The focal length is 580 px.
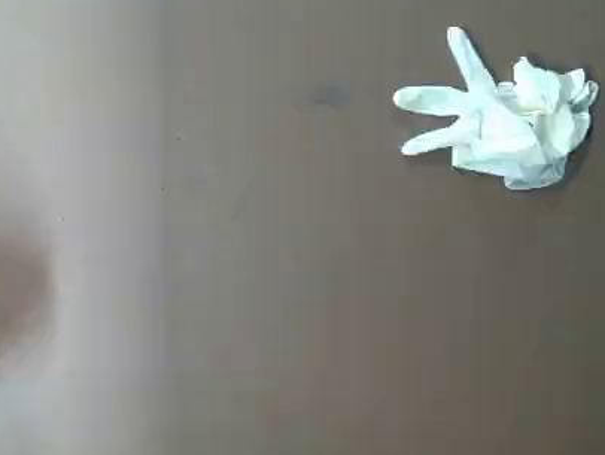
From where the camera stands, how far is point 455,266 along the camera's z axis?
649 mm

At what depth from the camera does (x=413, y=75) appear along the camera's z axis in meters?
0.637

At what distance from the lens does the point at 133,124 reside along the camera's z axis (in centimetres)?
62.2

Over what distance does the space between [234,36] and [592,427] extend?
1.936 feet

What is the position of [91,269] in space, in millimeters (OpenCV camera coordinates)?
(-236, 47, 627)

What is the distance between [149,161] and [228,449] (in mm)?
339

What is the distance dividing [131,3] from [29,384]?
0.438m

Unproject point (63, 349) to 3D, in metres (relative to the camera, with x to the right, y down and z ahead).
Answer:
(-0.273, 0.139, 0.630)

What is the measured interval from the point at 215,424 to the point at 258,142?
32.2cm

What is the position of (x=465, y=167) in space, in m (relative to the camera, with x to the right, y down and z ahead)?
(0.173, -0.062, 0.640)

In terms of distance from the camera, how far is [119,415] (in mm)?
637

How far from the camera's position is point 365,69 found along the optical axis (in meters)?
0.633

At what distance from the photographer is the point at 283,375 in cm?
64.4

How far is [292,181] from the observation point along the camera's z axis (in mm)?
634

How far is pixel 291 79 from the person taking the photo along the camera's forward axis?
2.065ft

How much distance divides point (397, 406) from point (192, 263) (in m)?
0.283

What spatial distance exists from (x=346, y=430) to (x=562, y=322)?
26.9 centimetres

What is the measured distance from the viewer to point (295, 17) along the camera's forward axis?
62.6 centimetres
